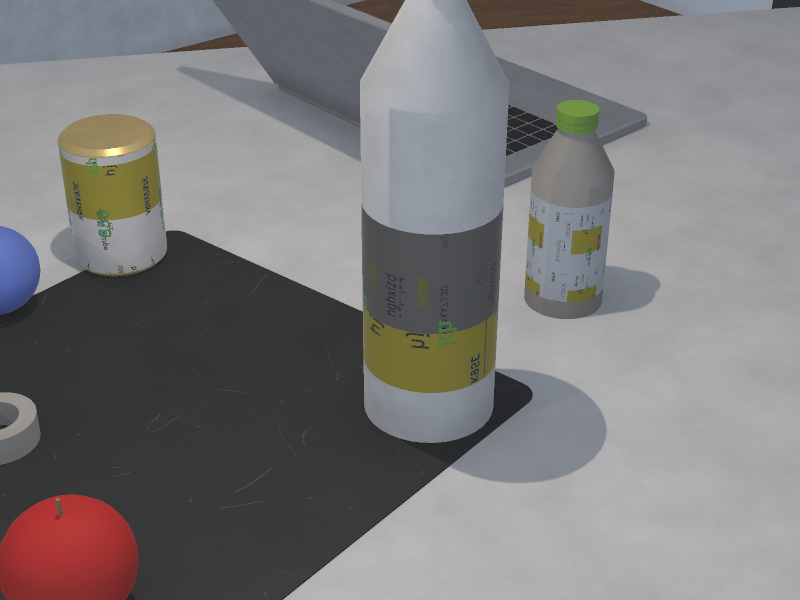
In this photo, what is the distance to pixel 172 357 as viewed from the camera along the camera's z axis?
94.1 cm

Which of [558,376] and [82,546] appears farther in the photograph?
[558,376]

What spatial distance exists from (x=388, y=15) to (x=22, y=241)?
10.298 ft

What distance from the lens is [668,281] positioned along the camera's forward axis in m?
1.036

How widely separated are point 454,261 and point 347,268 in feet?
0.901

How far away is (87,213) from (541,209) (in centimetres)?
34.7

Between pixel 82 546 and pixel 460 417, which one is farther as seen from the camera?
pixel 460 417

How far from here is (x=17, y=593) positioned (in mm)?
680

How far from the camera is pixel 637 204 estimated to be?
1148 millimetres

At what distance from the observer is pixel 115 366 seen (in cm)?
93.1

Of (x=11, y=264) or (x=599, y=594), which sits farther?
(x=11, y=264)

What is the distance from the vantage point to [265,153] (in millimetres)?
1234

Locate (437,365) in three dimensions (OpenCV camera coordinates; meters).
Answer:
(0.024, 0.041, 0.825)

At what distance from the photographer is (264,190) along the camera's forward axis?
116.9 cm

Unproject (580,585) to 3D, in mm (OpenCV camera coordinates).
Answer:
(103, 163, 747)

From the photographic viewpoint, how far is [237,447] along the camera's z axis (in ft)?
2.796

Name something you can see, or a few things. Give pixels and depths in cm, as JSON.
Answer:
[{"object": "can", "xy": [113, 194], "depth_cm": 99.6}]

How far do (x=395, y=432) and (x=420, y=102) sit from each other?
0.768 ft
